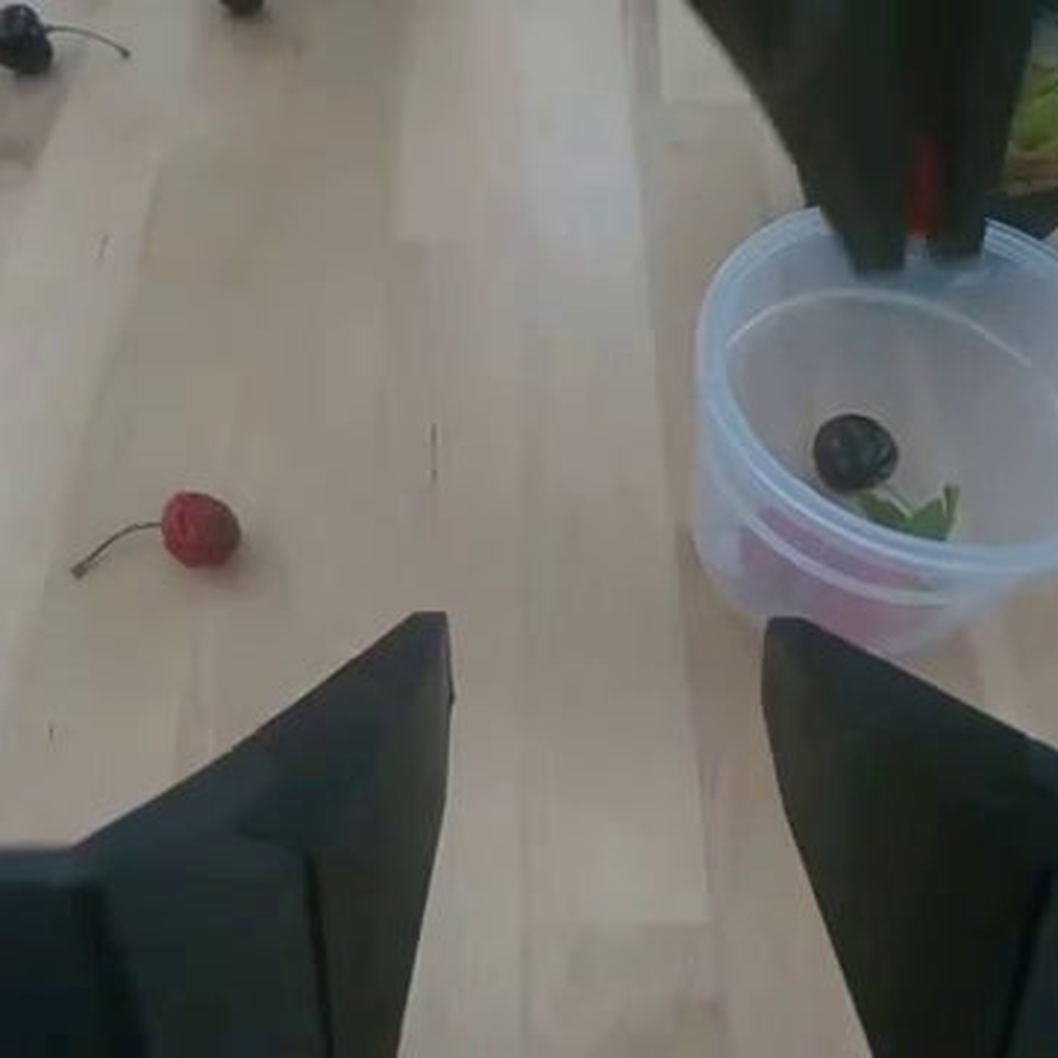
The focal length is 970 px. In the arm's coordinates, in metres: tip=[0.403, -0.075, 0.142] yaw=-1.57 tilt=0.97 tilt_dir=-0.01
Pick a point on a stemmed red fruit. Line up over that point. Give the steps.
Stemmed red fruit: at (195, 530)
Spot straight below the gripper: (543, 965)
Offset right in the picture ≈ -0.098 m
Offset up in the picture ≈ 0.110 m
Picture right, in the arm's axes = (cos(yaw), sin(yaw)) = (cos(-1.57), sin(-1.57)) = (0.001, -1.000)
Picture up, in the arm's axes = (-sin(yaw), cos(yaw)) = (1.000, 0.001)
Move = offset right × picture right + offset up × picture up = -0.098 × (0.001, -1.000) + 0.110 × (1.000, 0.001) = (0.110, 0.098) m
Target = tip + move = (0.403, -0.075) + (0.110, 0.098) = (0.513, 0.023) m
Distance to move = √(0.110² + 0.098²) = 0.147 m
Lined up already (within 0.02 m)? 0.147 ≥ 0.02, so no
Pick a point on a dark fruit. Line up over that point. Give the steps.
Dark fruit: at (850, 451)
Spot straight below the gripper: (543, 965)
Offset right in the picture ≈ 0.084 m
Offset up in the picture ≈ 0.123 m
Picture right, in the arm's axes = (cos(yaw), sin(yaw)) = (cos(-1.57), sin(-1.57)) = (0.001, -1.000)
Picture up, in the arm's axes = (-sin(yaw), cos(yaw)) = (1.000, 0.001)
Move = offset right × picture right + offset up × picture up = 0.084 × (0.001, -1.000) + 0.123 × (1.000, 0.001) = (0.123, -0.084) m
Target = tip + move = (0.403, -0.075) + (0.123, -0.084) = (0.526, -0.159) m
Distance to move = √(0.123² + (-0.084)²) = 0.149 m
Lined up already (within 0.02 m)? 0.149 ≥ 0.02, so no
